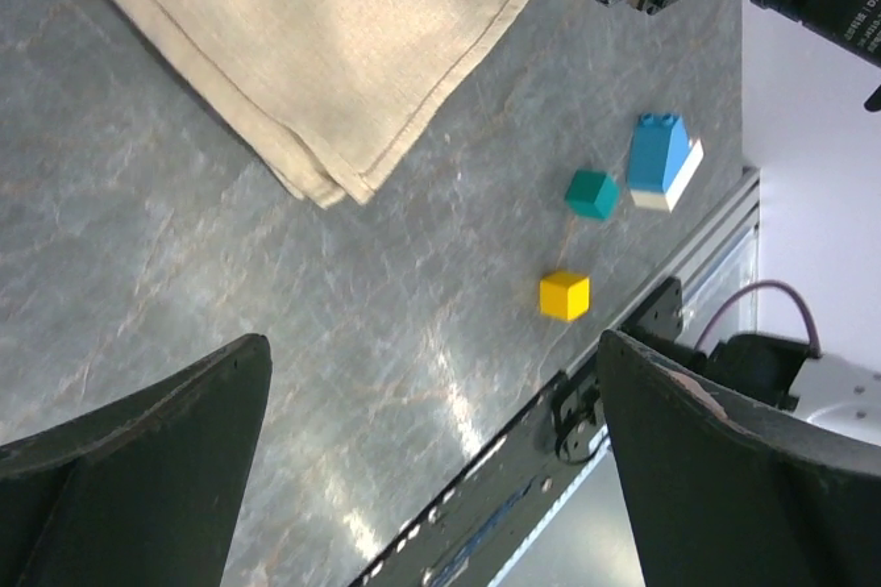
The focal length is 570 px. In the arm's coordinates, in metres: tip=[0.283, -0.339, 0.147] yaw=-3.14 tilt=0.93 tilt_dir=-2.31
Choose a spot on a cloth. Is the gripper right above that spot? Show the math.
Cloth: pixel (325, 46)
Spot straight below the gripper: (222, 259)
Offset right in the image ≈ 0.053 m
Offset up in the image ≈ 0.091 m
Image right, in the arm's axes = (cos(yaw), sin(yaw)) = (cos(-3.14), sin(-3.14)) = (-1.000, -0.002)
Image up, in the arm's axes = (-sin(yaw), cos(yaw)) = (0.002, -1.000)
Move = offset right · image right + offset up · image up = 0.053 · (-1.000, -0.002) + 0.091 · (0.002, -1.000) = (-0.053, -0.091) m
Target = tip + move = (0.283, -0.339) + (-0.053, -0.091) = (0.230, -0.430) m
Distance to move = √((-0.053)² + (-0.091)²) = 0.105 m
Lined up (within 0.02 m)? 0.105 ≥ 0.02, so no
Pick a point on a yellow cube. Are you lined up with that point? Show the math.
Yellow cube: pixel (562, 287)
Spot straight below the gripper: (222, 259)
Offset right in the image ≈ 0.229 m
Offset up in the image ≈ -0.053 m
Image right, in the arm's axes = (cos(yaw), sin(yaw)) = (cos(-3.14), sin(-3.14)) = (-1.000, -0.002)
Image up, in the arm's axes = (-sin(yaw), cos(yaw)) = (0.002, -1.000)
Move = offset right · image right + offset up · image up = 0.229 · (-1.000, -0.002) + (-0.053) · (0.002, -1.000) = (-0.229, 0.053) m
Target = tip + move = (0.283, -0.339) + (-0.229, 0.053) = (0.054, -0.286) m
Distance to move = √((-0.229)² + 0.053²) = 0.235 m
Lined up (within 0.02 m)? 0.235 ≥ 0.02, so no
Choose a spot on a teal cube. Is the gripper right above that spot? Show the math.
Teal cube: pixel (594, 191)
Spot straight below the gripper: (222, 259)
Offset right in the image ≈ 0.254 m
Offset up in the image ≈ 0.013 m
Image right, in the arm's axes = (cos(yaw), sin(yaw)) = (cos(-3.14), sin(-3.14)) = (-1.000, -0.002)
Image up, in the arm's axes = (-sin(yaw), cos(yaw)) = (0.002, -1.000)
Move = offset right · image right + offset up · image up = 0.254 · (-1.000, -0.002) + 0.013 · (0.002, -1.000) = (-0.254, -0.014) m
Target = tip + move = (0.283, -0.339) + (-0.254, -0.014) = (0.029, -0.353) m
Distance to move = √((-0.254)² + (-0.014)²) = 0.254 m
Lined up (within 0.02 m)? 0.254 ≥ 0.02, so no
